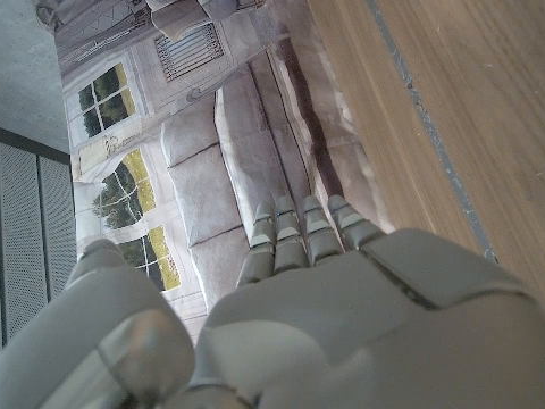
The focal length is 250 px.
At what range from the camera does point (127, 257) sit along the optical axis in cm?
67.8

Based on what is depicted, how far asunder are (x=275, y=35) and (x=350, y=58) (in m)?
0.272

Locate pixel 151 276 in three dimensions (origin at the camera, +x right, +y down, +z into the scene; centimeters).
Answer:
(-32.0, 17.5, 65.4)

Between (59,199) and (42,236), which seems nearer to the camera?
(42,236)

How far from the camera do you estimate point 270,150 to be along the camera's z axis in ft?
1.876

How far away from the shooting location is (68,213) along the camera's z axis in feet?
4.557

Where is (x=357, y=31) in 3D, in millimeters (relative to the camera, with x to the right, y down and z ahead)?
(135, -256, 421)

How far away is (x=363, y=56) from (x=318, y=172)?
218 mm

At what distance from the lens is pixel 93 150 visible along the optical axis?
0.758 m

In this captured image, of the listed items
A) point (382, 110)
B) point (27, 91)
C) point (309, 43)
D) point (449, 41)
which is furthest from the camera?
point (27, 91)

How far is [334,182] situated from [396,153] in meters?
0.168

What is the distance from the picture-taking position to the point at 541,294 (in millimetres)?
217

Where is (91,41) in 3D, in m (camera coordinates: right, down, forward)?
(-0.597, -0.493, 0.821)

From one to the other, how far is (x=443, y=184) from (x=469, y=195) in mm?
43

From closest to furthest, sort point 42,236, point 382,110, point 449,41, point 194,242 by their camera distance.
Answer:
point 449,41 < point 382,110 < point 194,242 < point 42,236

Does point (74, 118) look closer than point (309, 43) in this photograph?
No

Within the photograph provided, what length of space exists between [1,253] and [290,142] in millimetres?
1352

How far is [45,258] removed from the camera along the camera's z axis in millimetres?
1216

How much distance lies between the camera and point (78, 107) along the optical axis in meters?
0.790

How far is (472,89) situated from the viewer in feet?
0.732

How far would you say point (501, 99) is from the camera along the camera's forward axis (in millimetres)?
199

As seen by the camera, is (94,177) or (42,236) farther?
(42,236)

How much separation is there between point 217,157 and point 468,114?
0.458 meters
